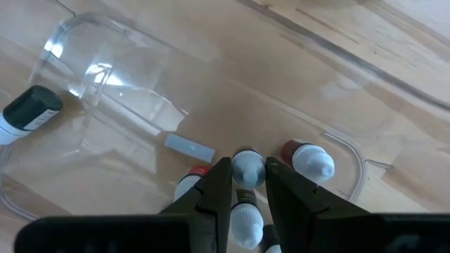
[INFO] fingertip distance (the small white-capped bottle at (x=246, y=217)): 3 cm.
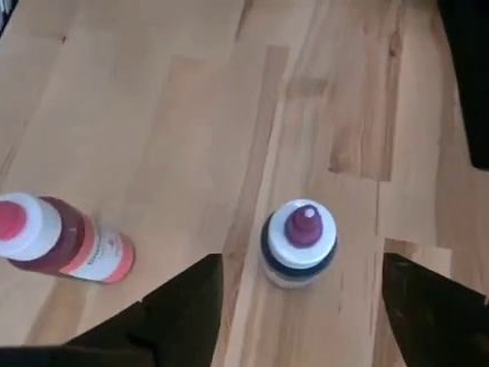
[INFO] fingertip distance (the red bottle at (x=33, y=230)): 11 cm.
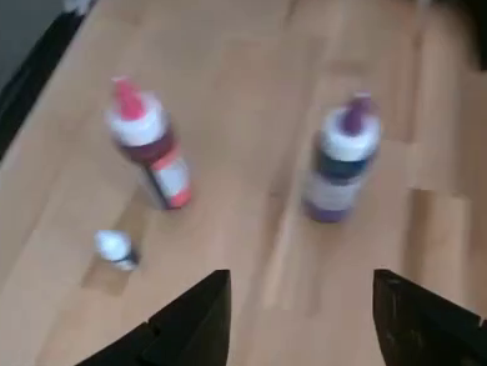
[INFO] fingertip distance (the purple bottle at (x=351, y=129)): 12 cm.
